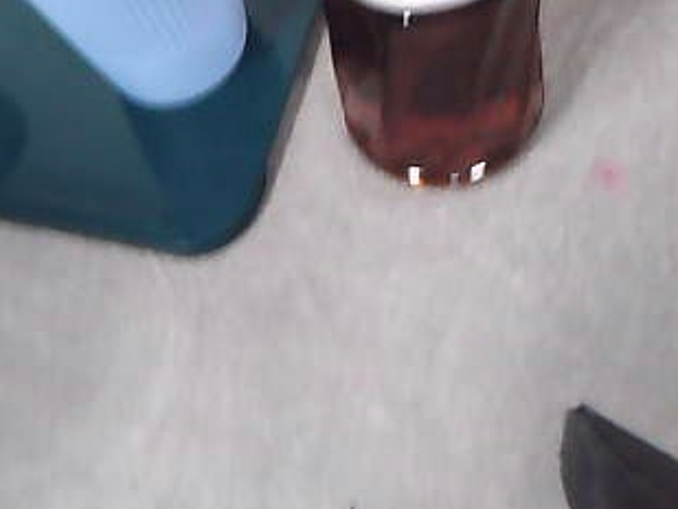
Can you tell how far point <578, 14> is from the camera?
13.7 inches
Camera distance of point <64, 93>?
14.4 inches
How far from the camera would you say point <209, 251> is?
13.0 inches
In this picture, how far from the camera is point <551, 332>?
12.1 inches
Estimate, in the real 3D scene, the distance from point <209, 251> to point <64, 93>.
3.6 inches
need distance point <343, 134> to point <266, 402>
3.8 inches
